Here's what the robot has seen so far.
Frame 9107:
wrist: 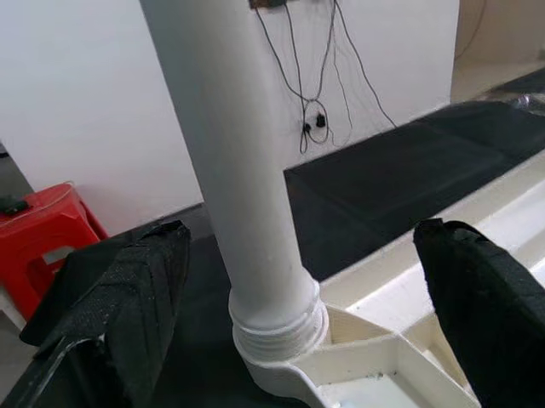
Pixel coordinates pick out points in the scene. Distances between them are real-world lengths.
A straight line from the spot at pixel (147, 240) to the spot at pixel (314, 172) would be 30.8 cm long.
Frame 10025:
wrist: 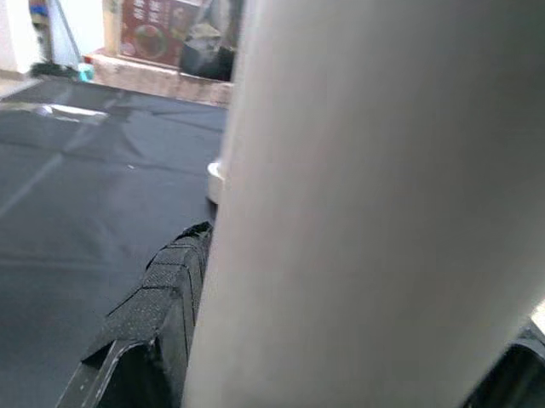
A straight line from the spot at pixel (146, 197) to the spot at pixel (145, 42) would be 81.4 cm long.
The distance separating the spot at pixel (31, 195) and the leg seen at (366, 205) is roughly 38.5 cm.
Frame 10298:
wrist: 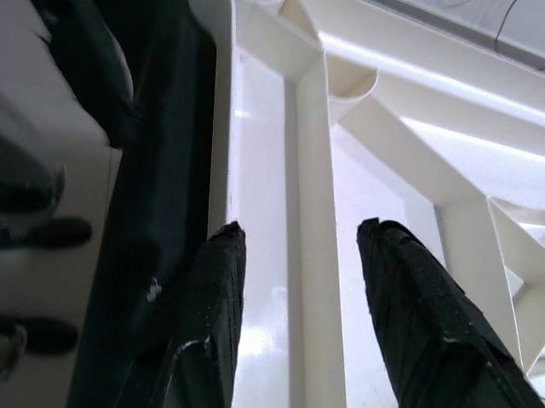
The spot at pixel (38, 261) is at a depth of 82.5 cm.
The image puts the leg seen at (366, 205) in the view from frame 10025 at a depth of 4.7 cm.
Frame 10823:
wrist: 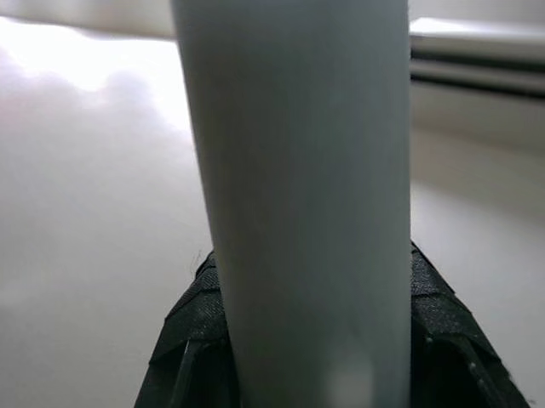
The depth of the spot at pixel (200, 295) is 7.0 cm.
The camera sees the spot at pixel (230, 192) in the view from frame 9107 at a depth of 15.6 cm.
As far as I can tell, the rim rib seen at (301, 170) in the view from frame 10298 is 20.6 cm from the camera.
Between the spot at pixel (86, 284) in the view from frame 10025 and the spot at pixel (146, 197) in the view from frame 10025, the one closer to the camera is the spot at pixel (86, 284) in the view from frame 10025.
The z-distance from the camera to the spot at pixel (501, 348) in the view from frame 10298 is 6.0 cm.
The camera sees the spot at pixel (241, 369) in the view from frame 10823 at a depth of 6.3 cm.
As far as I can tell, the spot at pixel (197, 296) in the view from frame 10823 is 7.0 cm from the camera.
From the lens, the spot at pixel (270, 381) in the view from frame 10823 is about 6.1 cm away.
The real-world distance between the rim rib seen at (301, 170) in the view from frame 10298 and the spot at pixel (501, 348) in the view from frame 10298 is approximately 15.4 cm.
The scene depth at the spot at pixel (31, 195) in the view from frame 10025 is 33.8 cm.
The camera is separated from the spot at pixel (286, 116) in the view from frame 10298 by 21.6 cm.
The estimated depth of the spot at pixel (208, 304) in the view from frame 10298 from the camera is 6.5 cm.
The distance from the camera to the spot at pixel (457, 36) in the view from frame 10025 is 3.9 cm.
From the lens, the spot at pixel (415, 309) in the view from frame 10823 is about 6.4 cm away.
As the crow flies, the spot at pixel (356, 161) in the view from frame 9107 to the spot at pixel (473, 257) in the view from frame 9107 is 32.4 cm.
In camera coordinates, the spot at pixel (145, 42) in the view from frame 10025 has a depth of 100.2 cm.
